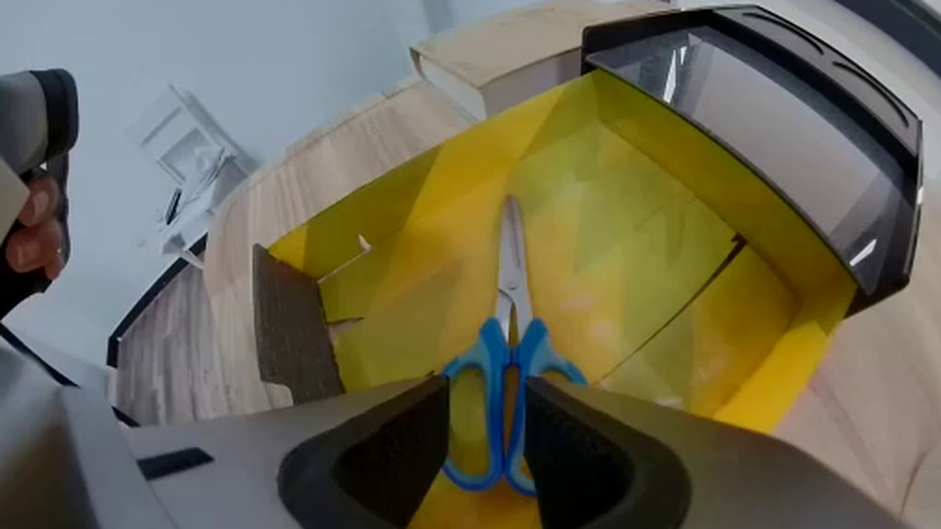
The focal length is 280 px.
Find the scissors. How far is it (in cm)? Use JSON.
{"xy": [492, 353], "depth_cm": 12.5}
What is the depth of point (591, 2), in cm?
26.8
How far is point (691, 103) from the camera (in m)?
0.124
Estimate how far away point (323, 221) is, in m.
0.148
